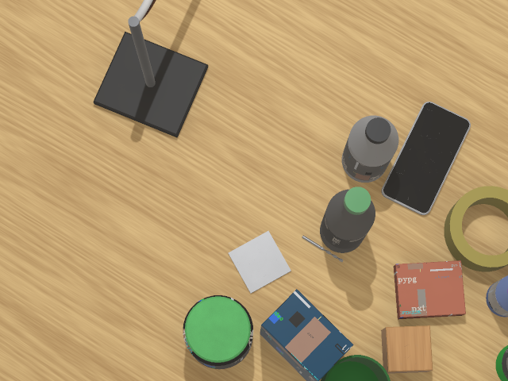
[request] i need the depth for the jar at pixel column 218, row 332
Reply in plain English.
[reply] In camera coordinates, the jar at pixel column 218, row 332 has a depth of 1.48m.
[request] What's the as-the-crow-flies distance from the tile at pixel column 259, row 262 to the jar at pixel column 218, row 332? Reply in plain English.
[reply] The jar at pixel column 218, row 332 lies at a distance from the tile at pixel column 259, row 262 of about 0.16m.
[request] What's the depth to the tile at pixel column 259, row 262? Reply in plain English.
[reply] The scene depth at the tile at pixel column 259, row 262 is 1.62m.
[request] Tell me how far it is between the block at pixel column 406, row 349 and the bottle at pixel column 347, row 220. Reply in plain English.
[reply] The block at pixel column 406, row 349 and the bottle at pixel column 347, row 220 are 0.21m apart.
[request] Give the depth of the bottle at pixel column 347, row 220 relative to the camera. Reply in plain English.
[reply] From where the picture was taken, the bottle at pixel column 347, row 220 is about 1.45m away.
